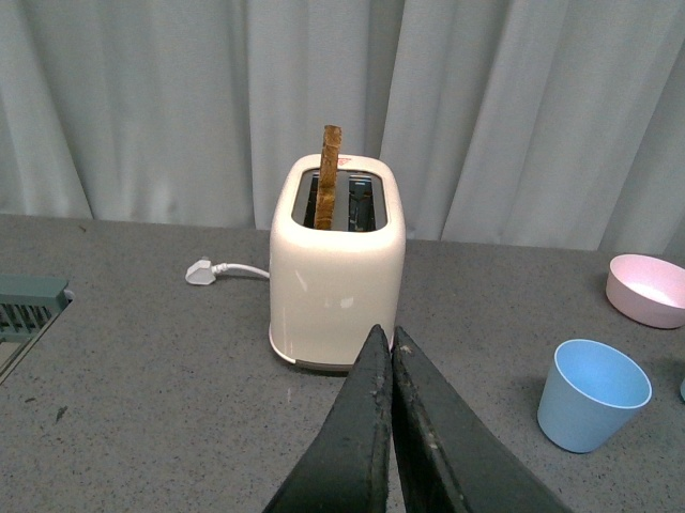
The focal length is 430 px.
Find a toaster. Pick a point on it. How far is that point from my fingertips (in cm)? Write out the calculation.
Where the fingertips would meet: at (385, 340), depth ≈ 10.2 cm
Toaster: at (336, 277), depth ≈ 37.9 cm
Forward = object depth − fingertip depth = 37.9 − 10.2 = 27.7 cm
Right of the fingertips ≈ -1.5 cm
Down from the fingertips ≈ -0.5 cm
Straight-line distance = √(forward² + right² + down²) = √(27.7² + (-1.5)² + (-0.5)²) = 27.7 cm
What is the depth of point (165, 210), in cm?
70.3
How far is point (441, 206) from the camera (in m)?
0.68
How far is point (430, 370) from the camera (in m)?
0.08
